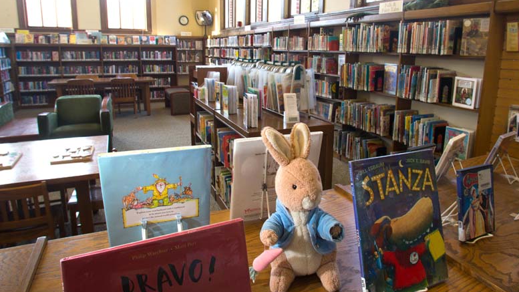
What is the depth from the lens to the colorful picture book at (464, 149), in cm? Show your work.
Opposite edges: (459, 127), (459, 160)
True size parallel to the image plane ~ 26.8 cm
Size in pixels = 160 - 127 = 33 px
Focal length ~ 320 px
Distance = focal length * true size / size in pixels = 320 * 26.8 / 33 = 259.9 cm
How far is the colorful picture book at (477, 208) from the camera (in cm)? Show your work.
Opposite edges: (472, 166), (475, 241)
True size parallel to the image plane ~ 26.2 cm
Size in pixels = sqrt((475 - 472)**2 + (241 - 166)**2) = 75 px
Distance = focal length * true size / size in pixels = 320 * 26.2 / 75 = 111.8 cm
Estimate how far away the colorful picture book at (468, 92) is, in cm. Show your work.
Opposite edges: (468, 77), (464, 108)
True size parallel to the image plane ~ 26.2 cm
Size in pixels = sqrt((468 - 464)**2 + (108 - 77)**2) = 31 px
Distance = focal length * true size / size in pixels = 320 * 26.2 / 31 = 270.5 cm
